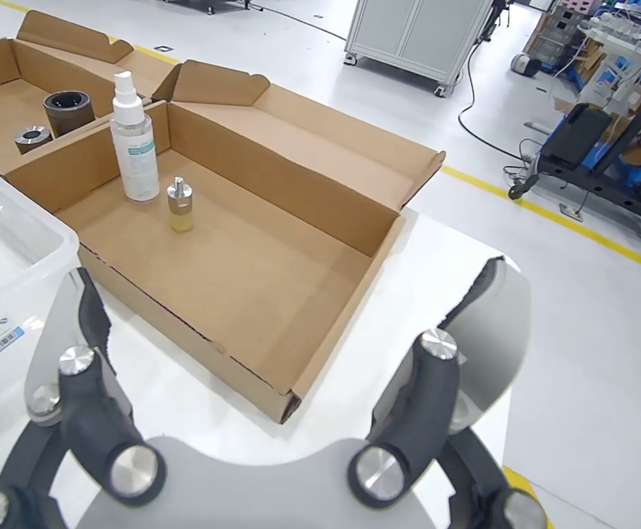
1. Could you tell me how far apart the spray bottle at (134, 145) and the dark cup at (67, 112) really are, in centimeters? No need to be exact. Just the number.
12
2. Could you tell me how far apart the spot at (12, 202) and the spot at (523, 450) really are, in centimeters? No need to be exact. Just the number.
123
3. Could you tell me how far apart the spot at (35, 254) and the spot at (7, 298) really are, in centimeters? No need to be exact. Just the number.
11
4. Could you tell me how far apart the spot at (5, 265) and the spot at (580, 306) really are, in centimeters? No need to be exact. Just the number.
174
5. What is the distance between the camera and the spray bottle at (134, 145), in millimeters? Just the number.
291
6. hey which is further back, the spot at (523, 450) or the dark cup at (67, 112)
spot at (523, 450)
